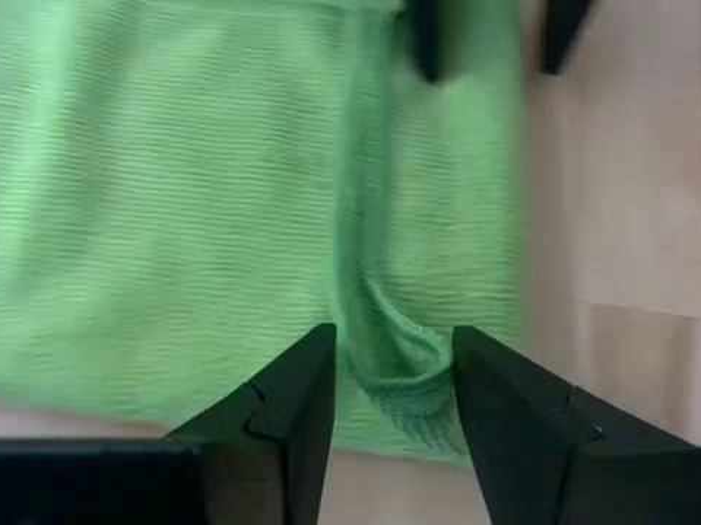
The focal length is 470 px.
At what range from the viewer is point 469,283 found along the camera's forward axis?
0.430ft

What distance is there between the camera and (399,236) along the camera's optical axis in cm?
13.8

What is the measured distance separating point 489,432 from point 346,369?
50 mm

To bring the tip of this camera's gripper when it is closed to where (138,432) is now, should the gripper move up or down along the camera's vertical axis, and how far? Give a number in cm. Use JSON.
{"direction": "down", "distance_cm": 2.6}

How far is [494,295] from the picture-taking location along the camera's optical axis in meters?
0.130

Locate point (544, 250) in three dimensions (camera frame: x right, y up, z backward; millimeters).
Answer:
(61, 4, -147)

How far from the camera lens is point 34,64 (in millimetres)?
153

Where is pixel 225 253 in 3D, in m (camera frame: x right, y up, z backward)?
(-0.036, 0.003, -0.138)

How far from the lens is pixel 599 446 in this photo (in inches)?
2.23

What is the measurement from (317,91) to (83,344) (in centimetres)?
10.1

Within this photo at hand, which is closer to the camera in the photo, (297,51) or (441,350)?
(441,350)

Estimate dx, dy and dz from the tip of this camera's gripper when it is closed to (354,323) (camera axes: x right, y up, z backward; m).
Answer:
(-0.011, 0.004, -0.019)

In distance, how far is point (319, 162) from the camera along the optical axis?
143 millimetres

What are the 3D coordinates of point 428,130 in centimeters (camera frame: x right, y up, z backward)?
(2.4, 4.1, -14.8)

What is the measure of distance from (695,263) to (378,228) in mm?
101

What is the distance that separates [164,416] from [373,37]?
131 mm

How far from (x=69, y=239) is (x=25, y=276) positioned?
0.016 metres

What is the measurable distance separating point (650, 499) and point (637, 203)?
13.0 cm

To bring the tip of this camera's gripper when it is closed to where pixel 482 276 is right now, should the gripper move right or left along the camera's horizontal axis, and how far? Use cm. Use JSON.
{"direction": "right", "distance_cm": 2.5}

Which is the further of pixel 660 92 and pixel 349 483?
pixel 660 92

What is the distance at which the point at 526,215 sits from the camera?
150mm

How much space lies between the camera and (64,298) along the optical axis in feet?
0.443

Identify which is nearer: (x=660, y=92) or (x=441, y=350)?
(x=441, y=350)

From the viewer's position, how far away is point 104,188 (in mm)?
143

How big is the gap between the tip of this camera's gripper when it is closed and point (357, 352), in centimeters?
1.9
